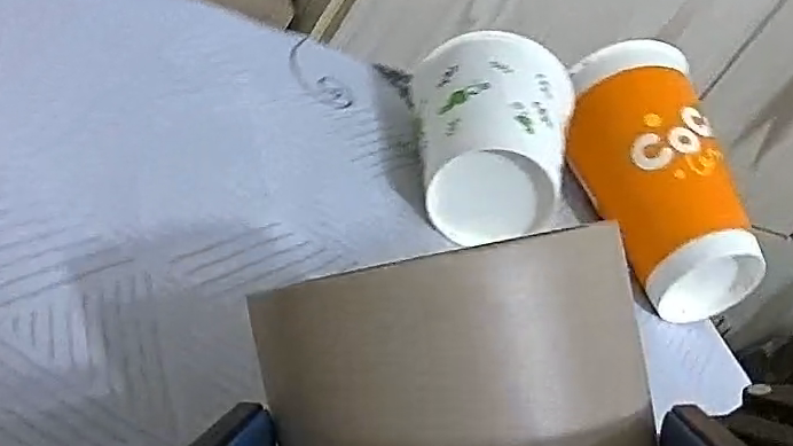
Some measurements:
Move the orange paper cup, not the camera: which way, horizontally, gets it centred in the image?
Left.
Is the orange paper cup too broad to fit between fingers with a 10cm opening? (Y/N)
N.
